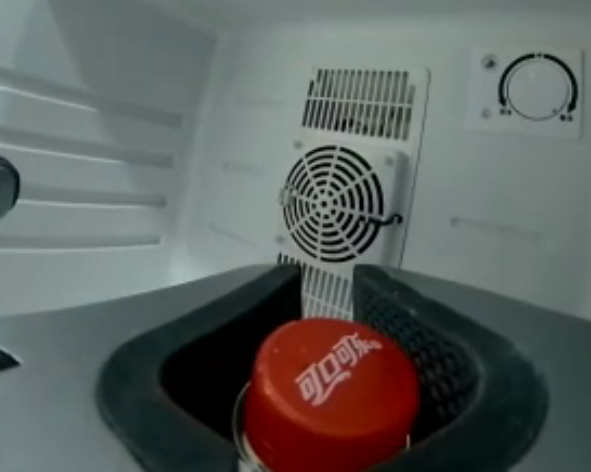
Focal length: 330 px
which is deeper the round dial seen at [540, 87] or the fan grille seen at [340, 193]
fan grille
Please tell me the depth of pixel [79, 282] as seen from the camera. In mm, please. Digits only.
288
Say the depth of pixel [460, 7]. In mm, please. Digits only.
140
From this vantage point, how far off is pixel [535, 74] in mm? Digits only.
135
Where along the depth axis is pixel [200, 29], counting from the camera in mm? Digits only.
260
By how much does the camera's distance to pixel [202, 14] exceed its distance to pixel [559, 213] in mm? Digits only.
78
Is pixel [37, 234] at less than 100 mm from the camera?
nope
